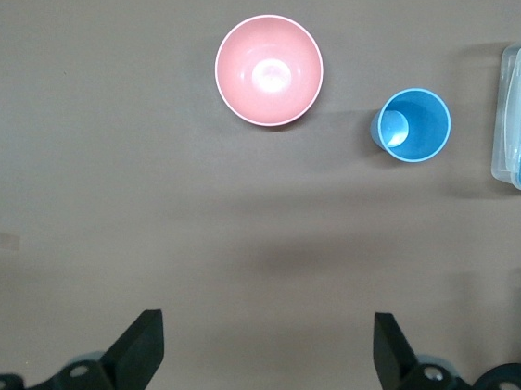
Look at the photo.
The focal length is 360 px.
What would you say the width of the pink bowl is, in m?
0.134 metres.

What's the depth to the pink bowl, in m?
0.485 metres.

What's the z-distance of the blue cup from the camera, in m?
0.500 metres.

